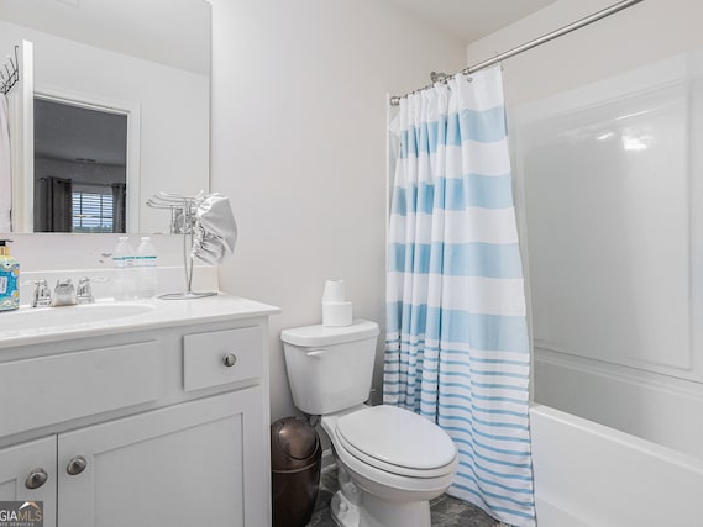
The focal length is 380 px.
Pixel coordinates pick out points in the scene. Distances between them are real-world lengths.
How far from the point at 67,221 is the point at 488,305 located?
1551mm

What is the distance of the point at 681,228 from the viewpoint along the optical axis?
1.65 m

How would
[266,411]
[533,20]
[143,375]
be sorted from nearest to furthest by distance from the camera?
[143,375] < [266,411] < [533,20]

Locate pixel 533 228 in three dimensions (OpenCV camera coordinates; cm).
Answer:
(104, -20, 215)

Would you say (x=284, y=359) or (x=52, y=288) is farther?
(x=284, y=359)

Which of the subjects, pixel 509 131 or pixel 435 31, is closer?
pixel 509 131

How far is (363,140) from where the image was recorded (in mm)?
2011

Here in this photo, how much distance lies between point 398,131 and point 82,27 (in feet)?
4.40

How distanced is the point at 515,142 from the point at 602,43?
858 millimetres

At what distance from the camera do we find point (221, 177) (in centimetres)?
157

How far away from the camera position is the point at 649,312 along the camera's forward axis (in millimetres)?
1737

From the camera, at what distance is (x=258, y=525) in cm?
115

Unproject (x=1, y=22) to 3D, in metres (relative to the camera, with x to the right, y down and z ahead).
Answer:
(-1.08, -0.75, 1.21)

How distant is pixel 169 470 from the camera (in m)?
1.00

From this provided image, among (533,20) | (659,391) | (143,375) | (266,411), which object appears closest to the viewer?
(143,375)

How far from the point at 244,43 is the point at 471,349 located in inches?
62.7

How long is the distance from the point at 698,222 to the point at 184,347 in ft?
6.76

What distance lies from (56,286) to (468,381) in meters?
1.55

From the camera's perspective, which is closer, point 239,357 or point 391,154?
point 239,357

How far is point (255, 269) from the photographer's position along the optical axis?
5.42 ft

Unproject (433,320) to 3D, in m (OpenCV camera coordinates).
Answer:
(0.38, 0.26, 1.74)

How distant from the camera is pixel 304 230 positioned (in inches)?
70.7

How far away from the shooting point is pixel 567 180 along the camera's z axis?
79.0 inches
